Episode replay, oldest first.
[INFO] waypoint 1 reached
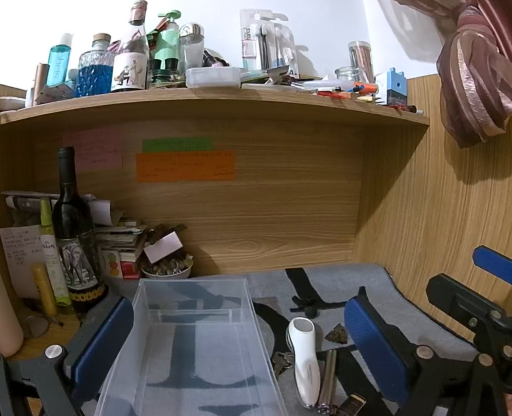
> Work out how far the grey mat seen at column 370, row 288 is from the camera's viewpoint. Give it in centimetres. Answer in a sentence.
Its depth is about 47.4 cm.
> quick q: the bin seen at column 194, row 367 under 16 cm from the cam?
no
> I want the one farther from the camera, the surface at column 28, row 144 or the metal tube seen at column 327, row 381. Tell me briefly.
Looks like the surface at column 28, row 144.
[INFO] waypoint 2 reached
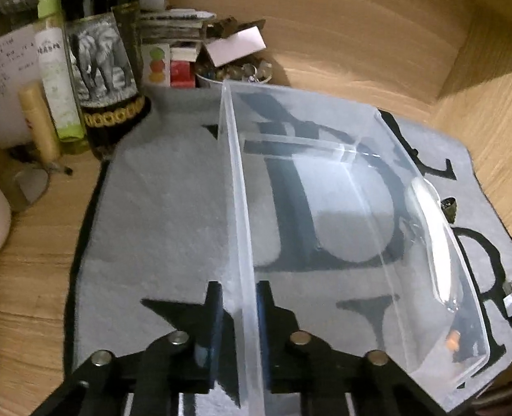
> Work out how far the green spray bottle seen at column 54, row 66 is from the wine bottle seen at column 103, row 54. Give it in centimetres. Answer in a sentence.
I'd say 7.4 cm.
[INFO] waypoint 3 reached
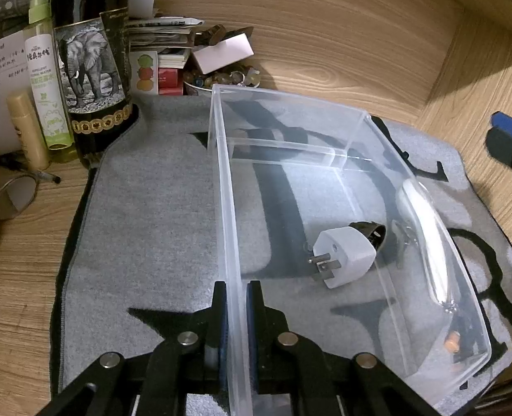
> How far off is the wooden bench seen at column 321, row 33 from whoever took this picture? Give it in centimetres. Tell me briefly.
33.5 cm, roughly.
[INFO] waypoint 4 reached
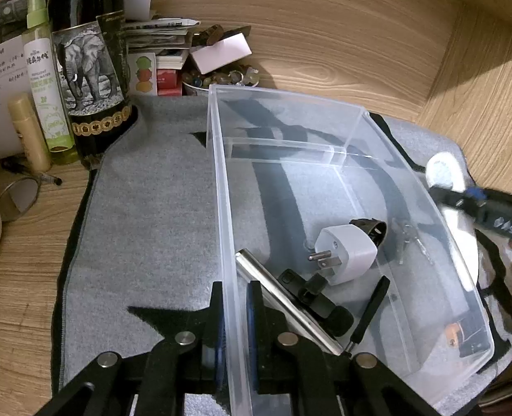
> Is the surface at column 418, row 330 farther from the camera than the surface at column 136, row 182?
no
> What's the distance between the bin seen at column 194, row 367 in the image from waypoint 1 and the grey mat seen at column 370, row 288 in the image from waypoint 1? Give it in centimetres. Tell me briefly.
Somewhere around 38.1 cm.
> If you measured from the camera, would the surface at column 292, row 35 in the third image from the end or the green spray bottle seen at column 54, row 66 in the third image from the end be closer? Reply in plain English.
The green spray bottle seen at column 54, row 66 in the third image from the end, it seems.
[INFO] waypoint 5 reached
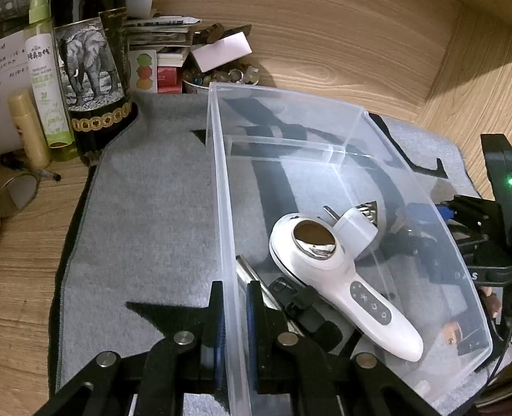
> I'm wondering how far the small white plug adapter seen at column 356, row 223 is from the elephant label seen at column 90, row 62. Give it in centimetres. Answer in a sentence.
I'd say 24.6 cm.
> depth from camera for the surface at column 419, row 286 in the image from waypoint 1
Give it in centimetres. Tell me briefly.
Around 39.9 cm.
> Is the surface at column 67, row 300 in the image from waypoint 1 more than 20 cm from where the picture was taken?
yes
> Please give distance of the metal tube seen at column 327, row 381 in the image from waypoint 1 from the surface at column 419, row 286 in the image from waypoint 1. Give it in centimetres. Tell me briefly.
Looks like 27.9 cm.
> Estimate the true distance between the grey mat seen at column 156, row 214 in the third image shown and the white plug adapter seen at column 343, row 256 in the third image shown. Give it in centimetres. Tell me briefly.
Roughly 14.7 cm in a straight line.
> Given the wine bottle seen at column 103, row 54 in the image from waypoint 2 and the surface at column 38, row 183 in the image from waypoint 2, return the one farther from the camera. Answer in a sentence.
The surface at column 38, row 183 in the image from waypoint 2 is further away.
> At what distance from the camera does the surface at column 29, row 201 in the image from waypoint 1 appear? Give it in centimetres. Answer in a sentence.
It's roughly 30.7 cm from the lens.
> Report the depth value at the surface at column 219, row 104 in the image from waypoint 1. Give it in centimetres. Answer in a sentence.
It's about 32.8 cm away.
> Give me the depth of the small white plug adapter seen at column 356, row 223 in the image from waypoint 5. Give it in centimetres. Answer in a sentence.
It's roughly 17.5 cm from the lens.
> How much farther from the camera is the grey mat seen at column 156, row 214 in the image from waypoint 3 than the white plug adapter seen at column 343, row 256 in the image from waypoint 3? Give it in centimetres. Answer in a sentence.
I'd say 3.6 cm.
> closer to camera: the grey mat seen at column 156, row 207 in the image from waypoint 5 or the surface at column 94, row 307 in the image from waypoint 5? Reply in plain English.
Going with the surface at column 94, row 307 in the image from waypoint 5.
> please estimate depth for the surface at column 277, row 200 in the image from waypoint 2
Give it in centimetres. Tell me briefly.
22.8 cm from the camera.
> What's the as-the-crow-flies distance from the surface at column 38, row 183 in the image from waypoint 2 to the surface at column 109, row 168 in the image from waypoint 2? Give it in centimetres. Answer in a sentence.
I get 10.8 cm.
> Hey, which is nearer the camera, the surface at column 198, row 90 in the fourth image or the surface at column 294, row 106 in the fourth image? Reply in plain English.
Going with the surface at column 294, row 106 in the fourth image.
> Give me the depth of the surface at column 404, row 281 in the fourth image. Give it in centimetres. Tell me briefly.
18.3 cm or so.
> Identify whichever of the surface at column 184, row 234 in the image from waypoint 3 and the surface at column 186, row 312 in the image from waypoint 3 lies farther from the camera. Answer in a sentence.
The more distant is the surface at column 184, row 234 in the image from waypoint 3.
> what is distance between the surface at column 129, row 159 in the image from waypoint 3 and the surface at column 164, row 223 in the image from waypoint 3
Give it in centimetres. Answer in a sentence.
I'd say 8.4 cm.
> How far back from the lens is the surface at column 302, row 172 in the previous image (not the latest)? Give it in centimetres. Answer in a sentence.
The surface at column 302, row 172 in the previous image (not the latest) sits about 26.4 cm away.
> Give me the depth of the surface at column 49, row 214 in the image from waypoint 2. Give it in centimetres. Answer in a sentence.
I'd estimate 18.6 cm.
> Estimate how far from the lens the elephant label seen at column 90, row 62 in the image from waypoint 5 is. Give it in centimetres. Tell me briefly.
14.9 cm, roughly.
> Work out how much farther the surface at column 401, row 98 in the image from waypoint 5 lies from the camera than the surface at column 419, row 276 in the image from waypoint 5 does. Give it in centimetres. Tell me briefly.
Roughly 28.2 cm.
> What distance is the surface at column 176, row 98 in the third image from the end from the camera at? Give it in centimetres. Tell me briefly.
About 26.7 cm.
